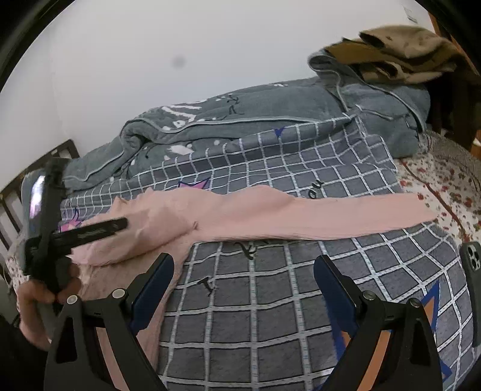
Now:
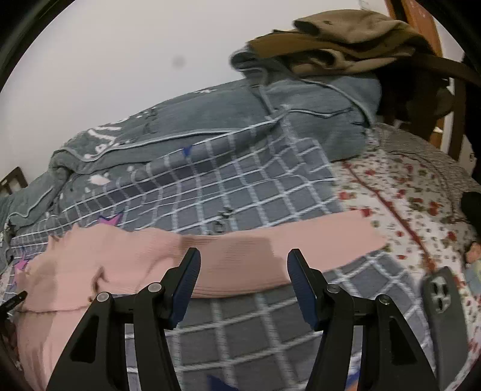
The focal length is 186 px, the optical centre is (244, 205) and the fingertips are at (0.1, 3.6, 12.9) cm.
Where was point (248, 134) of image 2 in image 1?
[330, 125]
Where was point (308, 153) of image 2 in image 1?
[375, 147]
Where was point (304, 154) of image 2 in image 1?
[373, 148]
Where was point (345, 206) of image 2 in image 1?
[405, 190]
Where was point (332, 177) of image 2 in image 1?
[394, 168]
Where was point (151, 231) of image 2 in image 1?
[260, 188]
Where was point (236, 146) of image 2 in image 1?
[319, 134]
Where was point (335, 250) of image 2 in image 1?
[401, 216]
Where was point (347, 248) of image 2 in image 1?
[409, 217]
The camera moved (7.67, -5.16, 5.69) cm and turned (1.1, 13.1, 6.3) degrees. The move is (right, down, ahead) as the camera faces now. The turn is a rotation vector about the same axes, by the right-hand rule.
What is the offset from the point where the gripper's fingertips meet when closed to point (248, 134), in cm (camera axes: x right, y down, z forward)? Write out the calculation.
Same point in image 1: (330, 125)
Lens distortion: too large to triangulate
Depth: about 33.4 cm
Right of the camera: about 0.8 cm
Down from the camera: about -13.3 cm
From the fingertips = (right, down, depth) - fingertips = (0.8, -13.3, 33.4) - (0.1, 3.6, 12.9) = (0.7, -16.9, 20.5) cm
Is that point where the fingertips would close? no
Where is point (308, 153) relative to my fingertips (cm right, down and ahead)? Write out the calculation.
Same point in image 1: (375, 147)
Lens distortion: too large to triangulate
Depth: about 31.5 cm
Right of the camera: about 11.7 cm
Down from the camera: about -9.4 cm
From the fingertips = (right, down, depth) - fingertips = (11.7, -9.4, 31.5) - (0.1, 3.6, 12.9) = (11.6, -13.0, 18.6) cm
Is that point where the fingertips would close? no
